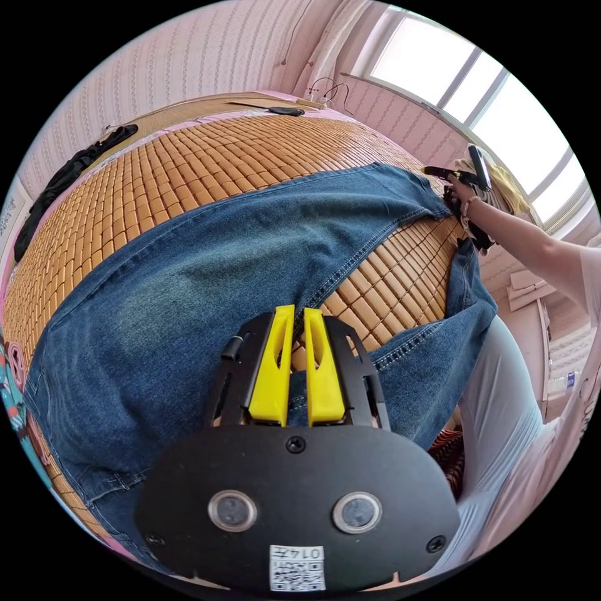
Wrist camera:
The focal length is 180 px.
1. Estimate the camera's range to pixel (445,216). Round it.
Approximately 0.44 metres.
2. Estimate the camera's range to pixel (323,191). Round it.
Approximately 0.29 metres.
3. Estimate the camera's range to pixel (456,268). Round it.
Approximately 0.32 metres.
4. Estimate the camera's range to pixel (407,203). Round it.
Approximately 0.34 metres.
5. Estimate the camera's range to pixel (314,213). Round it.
Approximately 0.26 metres.
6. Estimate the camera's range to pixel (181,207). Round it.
Approximately 0.20 metres.
